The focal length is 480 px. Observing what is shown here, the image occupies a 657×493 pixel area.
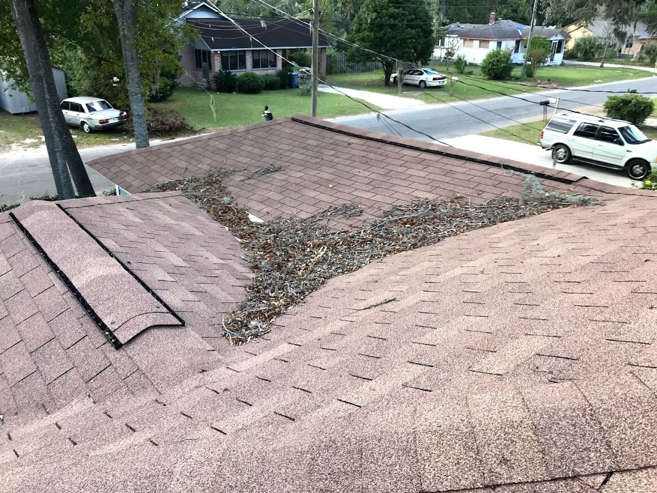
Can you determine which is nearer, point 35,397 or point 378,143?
point 35,397

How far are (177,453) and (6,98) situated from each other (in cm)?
3480

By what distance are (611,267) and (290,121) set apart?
10.4m

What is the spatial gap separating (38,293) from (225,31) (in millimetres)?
40872

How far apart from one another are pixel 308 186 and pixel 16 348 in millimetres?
6023

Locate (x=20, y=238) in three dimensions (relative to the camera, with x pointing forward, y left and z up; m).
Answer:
(6.38, 4.09, 0.11)

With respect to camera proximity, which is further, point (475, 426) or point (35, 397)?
point (35, 397)

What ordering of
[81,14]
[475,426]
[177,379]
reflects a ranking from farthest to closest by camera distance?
1. [81,14]
2. [177,379]
3. [475,426]

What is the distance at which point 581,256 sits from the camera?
4879mm

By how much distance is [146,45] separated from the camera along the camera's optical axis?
51.1 feet

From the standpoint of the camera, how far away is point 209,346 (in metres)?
4.56

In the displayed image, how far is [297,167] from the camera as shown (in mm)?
10547

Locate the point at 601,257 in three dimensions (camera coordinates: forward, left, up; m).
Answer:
(4.71, -2.68, -0.11)

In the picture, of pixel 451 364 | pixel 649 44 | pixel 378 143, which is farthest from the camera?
pixel 649 44

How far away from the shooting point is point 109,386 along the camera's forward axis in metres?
3.91

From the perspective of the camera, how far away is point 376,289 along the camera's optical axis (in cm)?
557

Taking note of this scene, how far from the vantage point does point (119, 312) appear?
4.60 metres

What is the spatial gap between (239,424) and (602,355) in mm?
2238

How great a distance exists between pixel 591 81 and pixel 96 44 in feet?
152

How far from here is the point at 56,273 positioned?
17.8 ft

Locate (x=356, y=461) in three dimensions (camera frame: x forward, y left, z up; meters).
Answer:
(2.43, -0.14, -1.08)

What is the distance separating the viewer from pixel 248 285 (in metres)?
6.28
